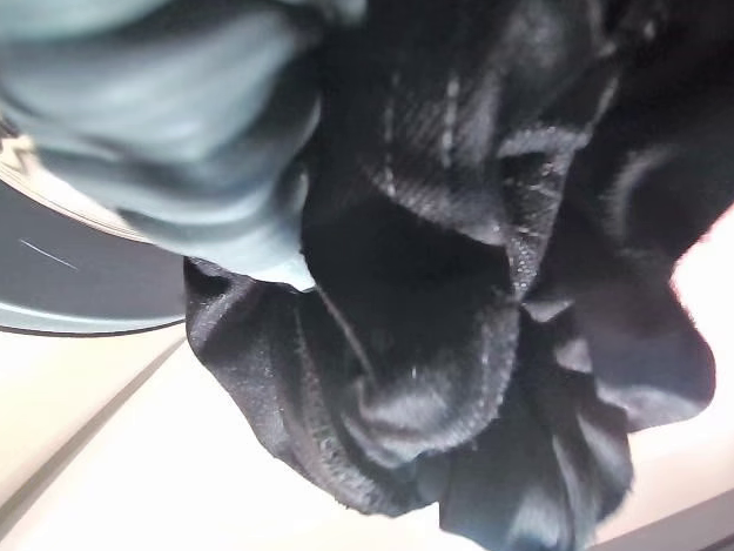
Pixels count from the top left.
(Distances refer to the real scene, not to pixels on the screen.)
The distance from the spot at <139, 86> to the spot at <278, 71> is 0.024m.
The distance from the camera to the spot at <278, 71> is 0.070m.
The spot at <133, 120> appears at a camera distance of 0.066m.
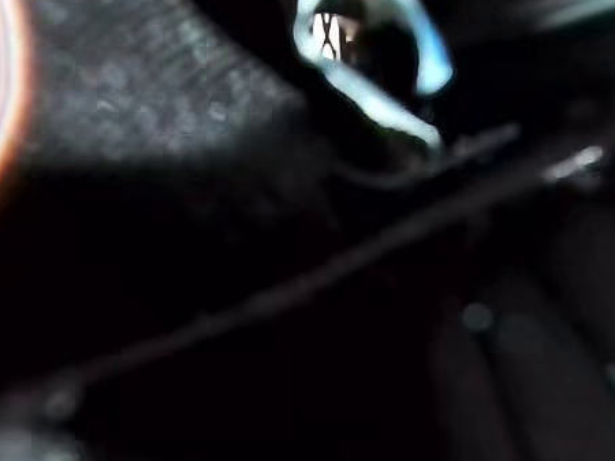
The distance from the spot at <561, 371> to the spot at <211, 15> is 0.100m.
The distance from the camera to the spot at <310, 67> is 0.103m.
The spot at <555, 21> appears at a camera distance of 0.074m.
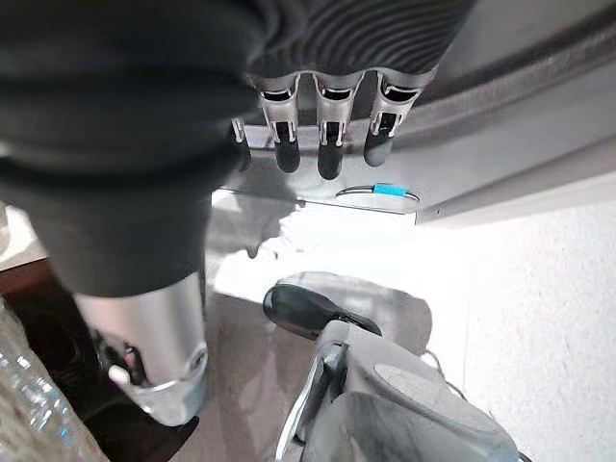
The distance from the spot at <493, 409> to the spot at <297, 344> is 0.346m.
The distance from the camera to the spot at <236, 410> is 0.554m.
The spot at <107, 318> appears at a camera distance of 0.073m.
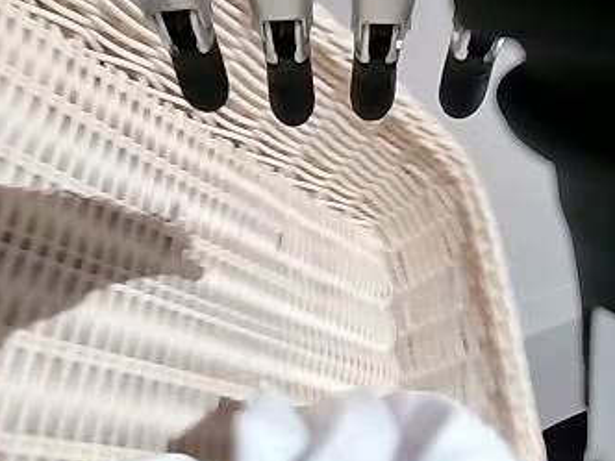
The distance from the spot at <12, 236> to the spot at <69, 265> is 0.024m.
The distance from the camera to the spot at <139, 84> is 0.290m.
The spot at <0, 49> appears at a camera distance of 0.244m.
